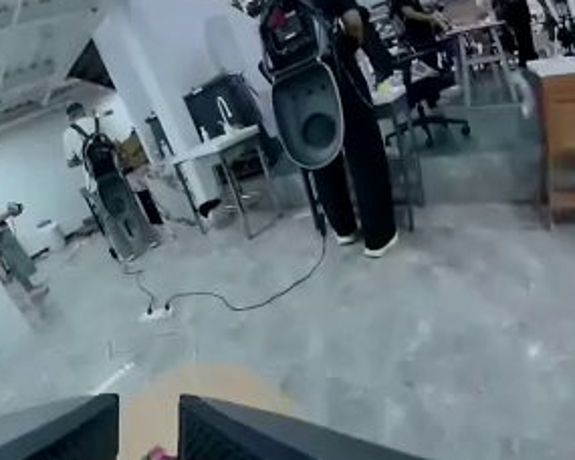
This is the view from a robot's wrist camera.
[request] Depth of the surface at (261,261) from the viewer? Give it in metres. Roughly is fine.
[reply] 2.2 m.
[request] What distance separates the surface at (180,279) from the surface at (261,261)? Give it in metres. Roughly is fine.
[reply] 0.6 m.
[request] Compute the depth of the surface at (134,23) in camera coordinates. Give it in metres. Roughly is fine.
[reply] 2.5 m.
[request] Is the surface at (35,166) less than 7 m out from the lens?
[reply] Yes.
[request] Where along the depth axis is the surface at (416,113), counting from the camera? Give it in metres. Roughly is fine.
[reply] 2.7 m.
